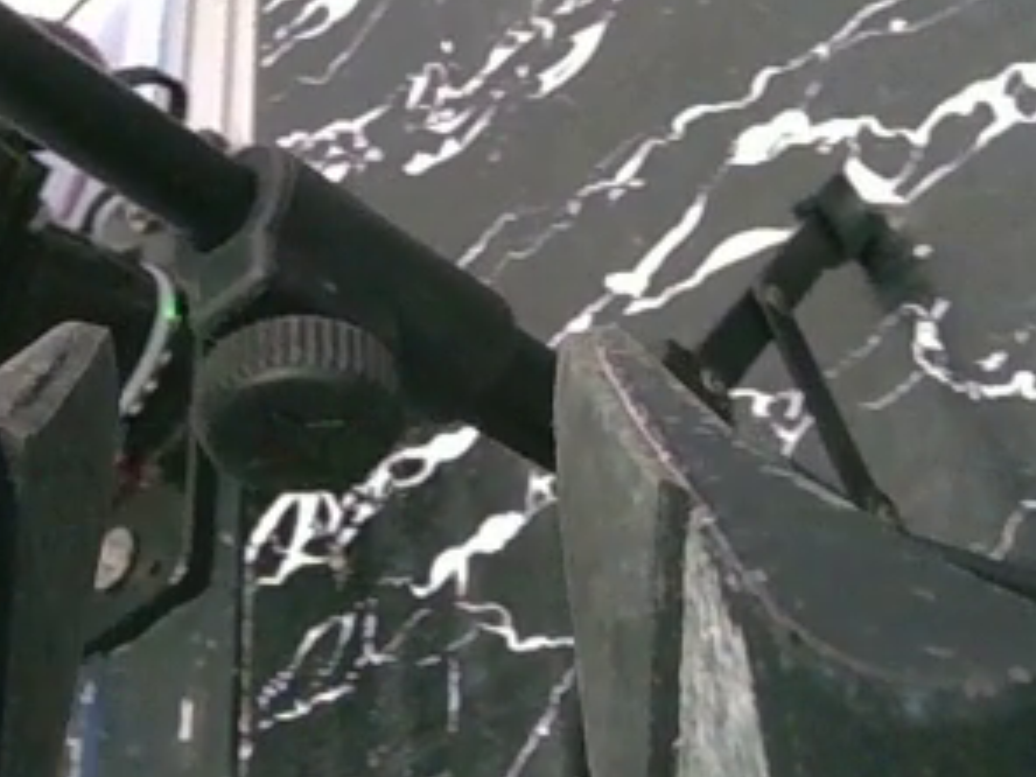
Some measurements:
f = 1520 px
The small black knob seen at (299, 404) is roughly 0.022 m across.
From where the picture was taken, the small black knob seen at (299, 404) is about 0.157 m away.
